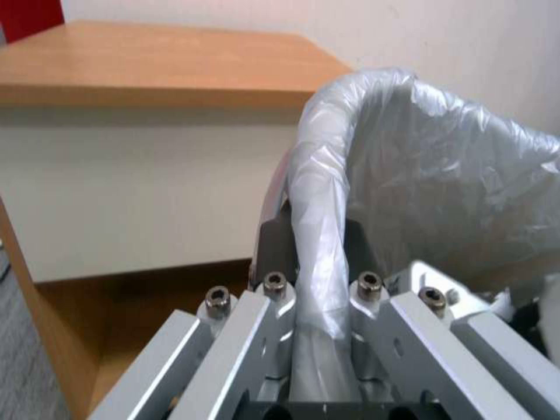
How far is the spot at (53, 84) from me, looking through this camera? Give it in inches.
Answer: 8.9
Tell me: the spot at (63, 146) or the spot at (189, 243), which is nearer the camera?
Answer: spot at (63, 146)
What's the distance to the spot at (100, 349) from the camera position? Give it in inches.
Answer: 18.8
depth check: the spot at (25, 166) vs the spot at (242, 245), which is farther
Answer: spot at (242, 245)
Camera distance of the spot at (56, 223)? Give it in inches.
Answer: 11.0
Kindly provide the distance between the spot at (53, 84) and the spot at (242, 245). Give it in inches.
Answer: 8.4
